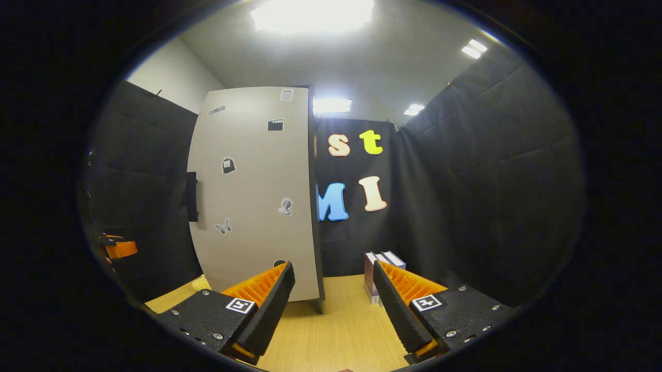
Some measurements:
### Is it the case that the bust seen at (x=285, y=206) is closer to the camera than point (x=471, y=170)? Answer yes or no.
yes

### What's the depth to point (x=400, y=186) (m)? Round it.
1.14

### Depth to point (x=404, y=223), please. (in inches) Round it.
40

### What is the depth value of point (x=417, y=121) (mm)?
998

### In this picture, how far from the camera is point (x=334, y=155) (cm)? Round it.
120

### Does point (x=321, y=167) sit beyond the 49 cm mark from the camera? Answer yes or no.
yes

